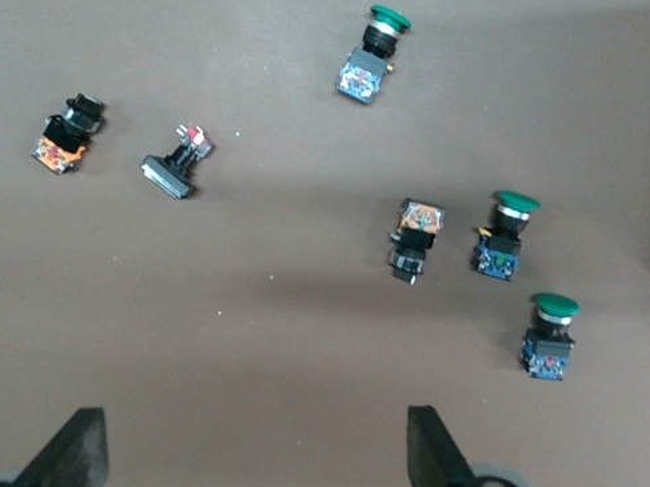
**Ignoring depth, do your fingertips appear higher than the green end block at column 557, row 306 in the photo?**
no

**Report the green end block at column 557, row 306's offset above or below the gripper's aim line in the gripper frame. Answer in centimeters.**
down: 4.4

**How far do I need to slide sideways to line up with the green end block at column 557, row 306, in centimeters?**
right: 26.6

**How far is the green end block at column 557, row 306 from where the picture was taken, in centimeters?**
48.3

